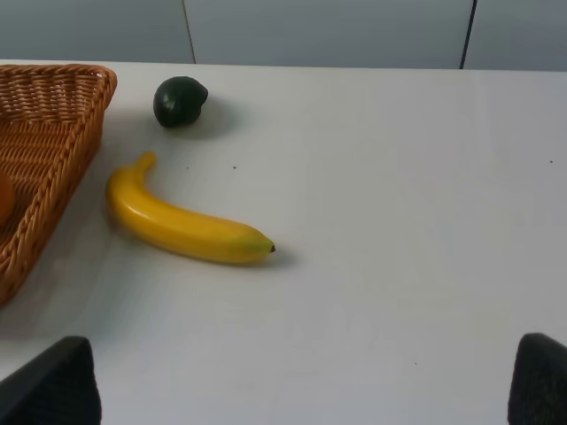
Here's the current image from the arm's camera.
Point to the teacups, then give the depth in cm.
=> I don't see the teacups anywhere in the frame.
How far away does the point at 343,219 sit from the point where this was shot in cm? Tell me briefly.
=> 49.0 cm or so.
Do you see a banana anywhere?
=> yes
